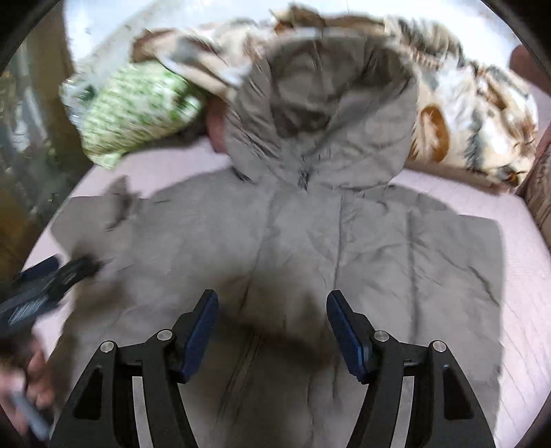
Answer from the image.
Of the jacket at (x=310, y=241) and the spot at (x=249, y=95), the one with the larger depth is the spot at (x=249, y=95).
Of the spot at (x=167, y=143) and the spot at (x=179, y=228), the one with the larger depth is the spot at (x=167, y=143).
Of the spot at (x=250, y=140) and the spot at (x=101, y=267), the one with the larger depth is the spot at (x=250, y=140).
